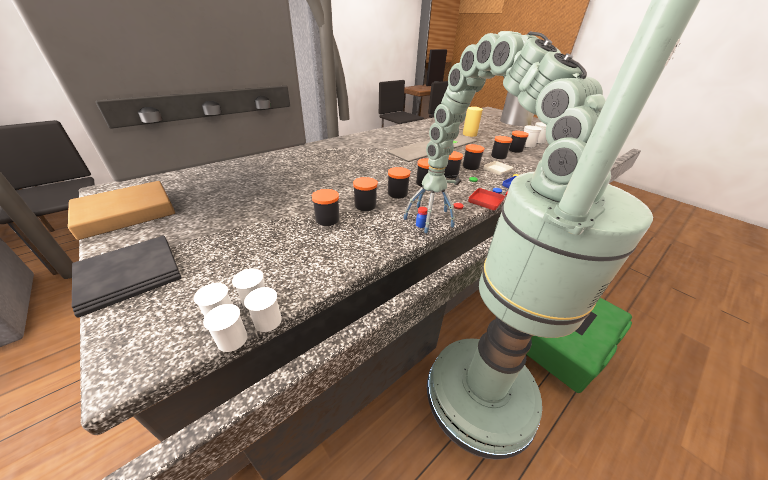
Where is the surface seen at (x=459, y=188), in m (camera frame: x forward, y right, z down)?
(1.442, 0.377, -0.257)

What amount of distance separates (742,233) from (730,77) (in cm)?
141.3

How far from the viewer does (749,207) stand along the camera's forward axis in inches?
109.29

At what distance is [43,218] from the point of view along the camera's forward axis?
2.25m

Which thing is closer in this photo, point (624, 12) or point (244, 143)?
point (244, 143)

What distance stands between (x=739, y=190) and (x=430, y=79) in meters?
3.64

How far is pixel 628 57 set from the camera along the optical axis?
426mm

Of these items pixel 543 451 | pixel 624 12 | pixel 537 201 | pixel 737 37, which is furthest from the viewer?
pixel 624 12

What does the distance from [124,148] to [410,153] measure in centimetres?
134.8

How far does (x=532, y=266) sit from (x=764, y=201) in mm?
3825

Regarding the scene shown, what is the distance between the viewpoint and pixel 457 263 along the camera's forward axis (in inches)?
42.18

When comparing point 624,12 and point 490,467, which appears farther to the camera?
point 624,12

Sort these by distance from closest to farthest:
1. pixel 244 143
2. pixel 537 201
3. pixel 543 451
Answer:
pixel 537 201 → pixel 244 143 → pixel 543 451

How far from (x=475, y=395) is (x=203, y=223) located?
1248 mm

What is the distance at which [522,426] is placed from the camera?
1.05 m

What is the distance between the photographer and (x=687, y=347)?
165.4 centimetres

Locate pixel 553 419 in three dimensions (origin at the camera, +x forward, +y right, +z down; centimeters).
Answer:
(132.0, 77.6, 82.1)

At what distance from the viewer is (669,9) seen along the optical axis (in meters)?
0.38

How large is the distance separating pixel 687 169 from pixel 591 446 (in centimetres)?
330.0

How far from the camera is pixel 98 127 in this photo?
30.05 inches

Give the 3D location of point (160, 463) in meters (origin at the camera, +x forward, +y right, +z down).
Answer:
(0.561, -0.435, 0.435)

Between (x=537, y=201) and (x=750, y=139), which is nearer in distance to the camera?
(x=537, y=201)

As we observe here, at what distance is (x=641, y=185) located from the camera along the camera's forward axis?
131.39 inches
